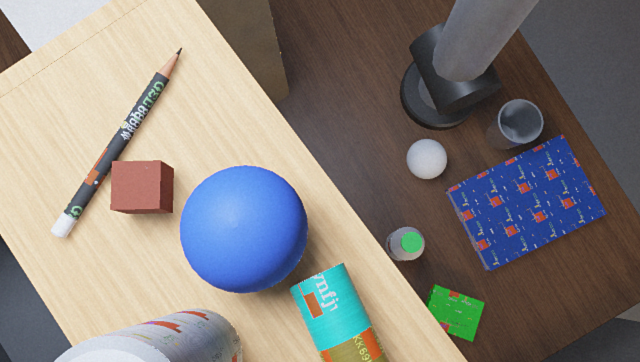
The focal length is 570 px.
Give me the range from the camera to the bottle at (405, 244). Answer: 81.9 centimetres
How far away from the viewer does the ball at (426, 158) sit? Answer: 90.8 centimetres
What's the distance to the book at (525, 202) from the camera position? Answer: 93.4 centimetres
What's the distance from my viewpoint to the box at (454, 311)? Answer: 91.0 centimetres
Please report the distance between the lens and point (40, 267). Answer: 33.3 centimetres
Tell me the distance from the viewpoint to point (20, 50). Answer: 101.6 centimetres
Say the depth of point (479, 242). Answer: 92.6 centimetres
